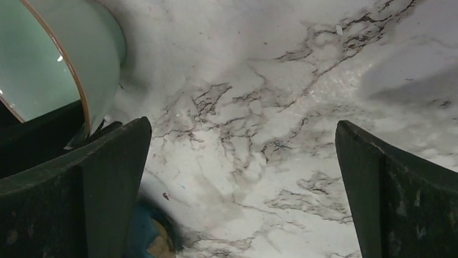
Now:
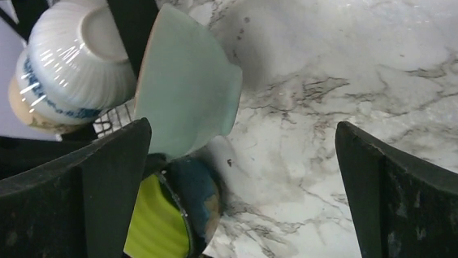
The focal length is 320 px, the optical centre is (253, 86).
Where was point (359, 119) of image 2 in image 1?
[256, 120]
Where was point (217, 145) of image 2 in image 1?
[147, 182]
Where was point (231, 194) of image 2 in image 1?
[181, 227]
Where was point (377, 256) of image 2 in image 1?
on the gripper
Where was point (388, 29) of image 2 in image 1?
[242, 19]
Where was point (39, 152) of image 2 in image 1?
moved
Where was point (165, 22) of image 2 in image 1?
moved
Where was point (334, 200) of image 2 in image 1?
[269, 207]
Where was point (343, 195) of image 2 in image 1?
[274, 200]
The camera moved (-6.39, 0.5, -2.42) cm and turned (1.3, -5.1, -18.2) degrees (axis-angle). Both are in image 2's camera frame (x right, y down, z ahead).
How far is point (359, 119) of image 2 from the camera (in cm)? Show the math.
In image 1: (256, 120)
Lens distortion: small
Without the rotation = (256, 120) rotated by (-1.3, 5.1, 18.2) degrees = (272, 131)
Parallax in x = 272 - 359 = -87 px
Pixels from centre = 272 - 253 = 19 px
Depth = (focal length · move right - pixels from centre · move ahead) / parallax = (320 · (-6.39) - 19 · (-2.42)) / (-87) = (-2044.8 - (-45.98)) / (-87) = -1998.82 / (-87) = 23.0 cm
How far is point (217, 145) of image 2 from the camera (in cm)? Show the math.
In image 1: (147, 182)
Lens distortion: small
Without the rotation = (147, 182) rotated by (-1.3, 5.1, 18.2) degrees = (152, 154)
Parallax in x = 152 - 217 = -65 px
Pixels from centre = 152 - 253 = -101 px
Depth = (focal length · move right - pixels from centre · move ahead) / parallax = (320 · (-6.39) - (-101) · (-2.42)) / (-65) = (-2044.8 - 244.42) / (-65) = -2289.22 / (-65) = 35.2 cm
